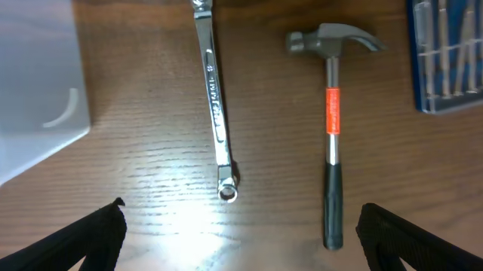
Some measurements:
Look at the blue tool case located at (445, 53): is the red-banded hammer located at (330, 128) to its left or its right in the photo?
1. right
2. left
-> 2
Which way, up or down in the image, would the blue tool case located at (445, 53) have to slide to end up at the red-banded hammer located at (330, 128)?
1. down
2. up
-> 1
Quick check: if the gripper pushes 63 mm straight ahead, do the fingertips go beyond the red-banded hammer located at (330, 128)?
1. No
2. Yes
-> 1
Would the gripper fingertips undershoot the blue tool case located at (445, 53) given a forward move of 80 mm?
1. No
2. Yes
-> 2
